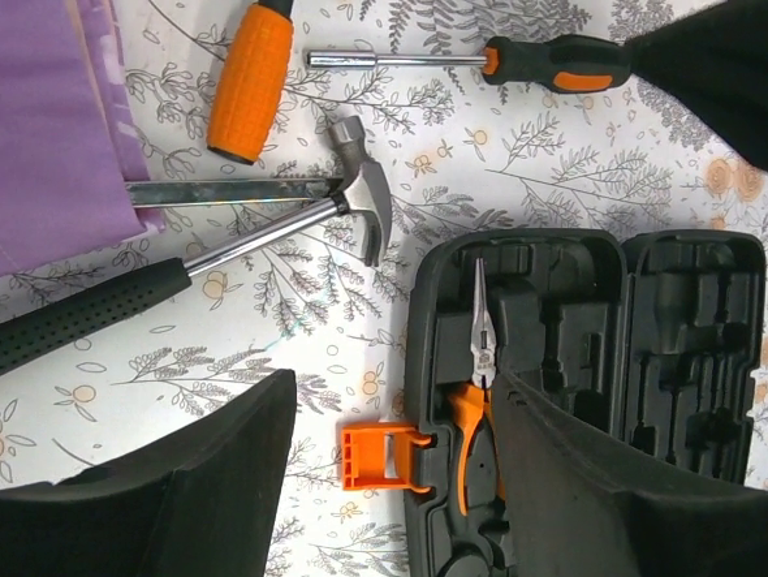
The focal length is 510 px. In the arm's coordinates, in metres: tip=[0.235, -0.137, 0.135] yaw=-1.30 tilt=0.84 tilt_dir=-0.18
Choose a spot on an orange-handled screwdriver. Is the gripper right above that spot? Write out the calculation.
Orange-handled screwdriver: at (249, 91)
Where the gripper would land: (287, 324)
Offset right in the image ≈ -0.020 m
Offset up in the image ≈ 0.105 m
Image right, in the arm's axes = (cos(yaw), sin(yaw)) = (cos(-1.30), sin(-1.30)) = (0.267, -0.964)
Image up, in the arm's axes = (-sin(yaw), cos(yaw)) = (0.964, 0.267)
Move = offset right × image right + offset up × image up = -0.020 × (0.267, -0.964) + 0.105 × (0.964, 0.267) = (0.096, 0.047) m
New position = tip + move = (0.235, -0.137) + (0.096, 0.047) = (0.331, -0.090) m
Distance to move = √(0.096² + 0.047²) = 0.107 m
Lined up (within 0.02 m)? 0.107 ≥ 0.02, so no
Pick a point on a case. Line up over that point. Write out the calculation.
Case: at (637, 332)
Where the gripper would land: (287, 324)
Offset right in the image ≈ 0.227 m
Offset up in the image ≈ -0.016 m
Image right, in the arm's axes = (cos(yaw), sin(yaw)) = (cos(-1.30), sin(-1.30)) = (0.267, -0.964)
Image up, in the arm's axes = (-sin(yaw), cos(yaw)) = (0.964, 0.267)
Move = offset right × image right + offset up × image up = 0.227 × (0.267, -0.964) + (-0.016) × (0.964, 0.267) = (0.045, -0.223) m
New position = tip + move = (0.235, -0.137) + (0.045, -0.223) = (0.280, -0.360) m
Distance to move = √(0.045² + (-0.223)²) = 0.227 m
Lined up before moving (within 0.02 m)? 0.227 ≥ 0.02, so no
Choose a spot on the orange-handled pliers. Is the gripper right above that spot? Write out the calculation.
Orange-handled pliers: at (471, 403)
Where the gripper would land: (287, 324)
Offset right in the image ≈ 0.097 m
Offset up in the image ≈ -0.048 m
Image right, in the arm's axes = (cos(yaw), sin(yaw)) = (cos(-1.30), sin(-1.30)) = (0.267, -0.964)
Image up, in the arm's axes = (-sin(yaw), cos(yaw)) = (0.964, 0.267)
Move = offset right × image right + offset up × image up = 0.097 × (0.267, -0.964) + (-0.048) × (0.964, 0.267) = (-0.020, -0.106) m
New position = tip + move = (0.235, -0.137) + (-0.020, -0.106) = (0.215, -0.243) m
Distance to move = √((-0.020)² + (-0.106)²) = 0.108 m
Lined up (within 0.02 m)? 0.108 ≥ 0.02, so no
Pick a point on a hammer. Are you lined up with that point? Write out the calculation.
Hammer: at (17, 341)
Where the gripper would land: (287, 324)
Offset right in the image ≈ -0.112 m
Offset up in the image ≈ 0.002 m
Image right, in the arm's axes = (cos(yaw), sin(yaw)) = (cos(-1.30), sin(-1.30)) = (0.267, -0.964)
Image up, in the arm's axes = (-sin(yaw), cos(yaw)) = (0.964, 0.267)
Move = offset right × image right + offset up × image up = -0.112 × (0.267, -0.964) + 0.002 × (0.964, 0.267) = (-0.028, 0.109) m
New position = tip + move = (0.235, -0.137) + (-0.028, 0.109) = (0.207, -0.028) m
Distance to move = √((-0.028)² + 0.109²) = 0.113 m
Lined up (within 0.02 m)? 0.113 ≥ 0.02, so no
